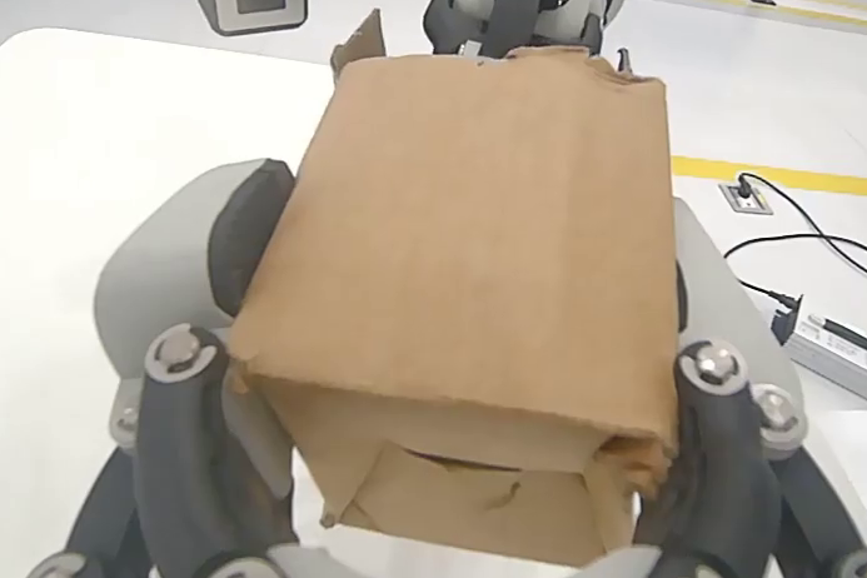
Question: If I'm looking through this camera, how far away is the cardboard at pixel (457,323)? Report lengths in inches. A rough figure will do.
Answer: 3 in

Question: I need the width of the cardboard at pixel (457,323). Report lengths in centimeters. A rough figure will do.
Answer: 7 cm

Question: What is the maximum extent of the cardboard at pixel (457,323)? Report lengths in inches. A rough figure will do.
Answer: 4 in

